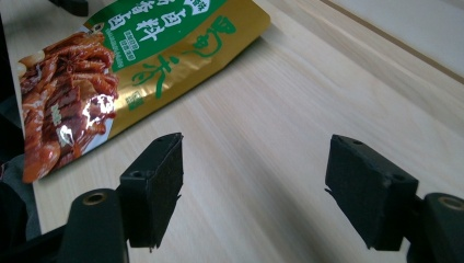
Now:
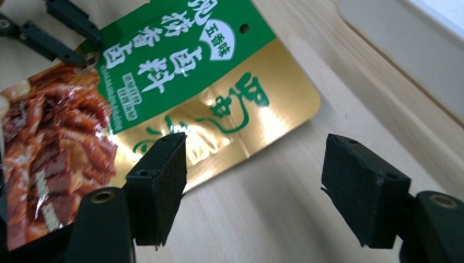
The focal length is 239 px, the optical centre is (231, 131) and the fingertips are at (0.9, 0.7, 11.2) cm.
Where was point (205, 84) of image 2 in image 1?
[188, 30]
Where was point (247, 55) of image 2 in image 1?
[219, 5]
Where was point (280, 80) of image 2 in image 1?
[242, 14]
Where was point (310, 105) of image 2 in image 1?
[263, 23]
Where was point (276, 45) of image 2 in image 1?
out of view
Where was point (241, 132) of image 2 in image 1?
[217, 53]
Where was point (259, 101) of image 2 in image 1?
[229, 30]
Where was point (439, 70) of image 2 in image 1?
out of view
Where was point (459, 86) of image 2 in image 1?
out of view
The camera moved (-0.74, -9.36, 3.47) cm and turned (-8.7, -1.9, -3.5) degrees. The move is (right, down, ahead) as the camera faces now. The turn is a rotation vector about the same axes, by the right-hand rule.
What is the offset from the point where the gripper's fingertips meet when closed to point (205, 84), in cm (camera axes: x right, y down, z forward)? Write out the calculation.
Same point in image 1: (188, 30)
Lens distortion: small
With the camera's turn undone = (188, 30) rotated by (8.7, 1.9, 3.5) degrees = (201, -18)
Shift in y = -18 - 84 = -102 px
Pixels from centre = -18 - 131 = -149 px
Depth = (focal length · move down - pixels from centre · move ahead) / shift = (239 · (-9.36) - (-149) · 3.47) / (-102) = (-2237.04 - (-517.03)) / (-102) = -1720.01 / (-102) = 16.9 cm
Right of the camera = (x - centre x) · depth / focal length = (205 - 231) · 16.9 / 239 = -1.8 cm
Down from the camera = (y - centre y) · depth / focal length = (84 - 131) · 16.9 / 239 = -3.3 cm
Offset = (right, down, depth) - fingertips = (-1.8, -3.3, 16.9) - (0.9, 0.7, 11.2) = (-2.7, -4.0, 5.7) cm
Between the fingers? no
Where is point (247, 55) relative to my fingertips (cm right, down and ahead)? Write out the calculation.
Same point in image 1: (219, 5)
Lens distortion: small
With the camera's turn undone = (219, 5) rotated by (8.7, 1.9, 3.5) degrees = (236, -46)
Shift in y = -46 - 55 = -101 px
Pixels from centre = -46 - 131 = -177 px
Depth = (focal length · move down - pixels from centre · move ahead) / shift = (239 · (-9.36) - (-177) · 3.47) / (-101) = (-2237.04 - (-614.19)) / (-101) = -1622.85 / (-101) = 16.1 cm
Right of the camera = (x - centre x) · depth / focal length = (247 - 231) · 16.1 / 239 = 1.1 cm
Down from the camera = (y - centre y) · depth / focal length = (55 - 131) · 16.1 / 239 = -5.1 cm
Offset = (right, down, depth) - fingertips = (1.1, -5.1, 16.1) - (0.9, 0.7, 11.2) = (0.2, -5.8, 4.9) cm
Between the fingers? no
